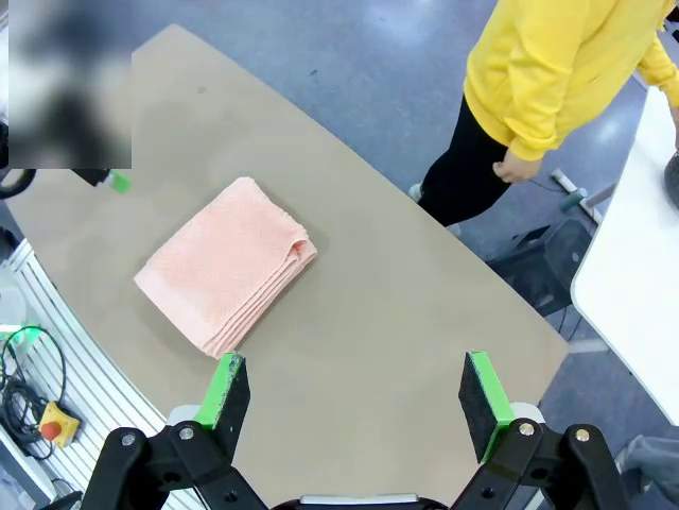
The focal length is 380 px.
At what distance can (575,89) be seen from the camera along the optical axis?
0.570m

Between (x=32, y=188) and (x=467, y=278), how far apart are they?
94.7 centimetres

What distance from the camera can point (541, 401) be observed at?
5.169ft

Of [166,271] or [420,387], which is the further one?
[420,387]

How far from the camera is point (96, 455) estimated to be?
669 millimetres

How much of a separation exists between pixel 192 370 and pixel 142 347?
0.334 feet

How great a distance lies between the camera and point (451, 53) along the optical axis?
6.440ft

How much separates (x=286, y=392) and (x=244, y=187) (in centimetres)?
35.5

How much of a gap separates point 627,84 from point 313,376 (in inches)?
121.52

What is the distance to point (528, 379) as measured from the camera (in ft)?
2.161

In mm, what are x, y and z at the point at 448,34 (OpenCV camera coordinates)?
(659, -1396, 2005)

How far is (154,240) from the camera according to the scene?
0.653 m

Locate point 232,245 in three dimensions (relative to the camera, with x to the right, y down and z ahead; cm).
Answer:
(-17.6, -2.7, 61.2)

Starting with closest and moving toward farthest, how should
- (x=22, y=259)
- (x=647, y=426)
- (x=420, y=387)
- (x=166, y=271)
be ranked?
1. (x=166, y=271)
2. (x=420, y=387)
3. (x=22, y=259)
4. (x=647, y=426)

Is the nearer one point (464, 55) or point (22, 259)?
point (22, 259)

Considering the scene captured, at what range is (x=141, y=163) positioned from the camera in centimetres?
68.6

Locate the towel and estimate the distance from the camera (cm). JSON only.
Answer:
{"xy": [226, 266], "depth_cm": 60.8}

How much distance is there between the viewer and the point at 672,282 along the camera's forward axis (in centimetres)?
75.4
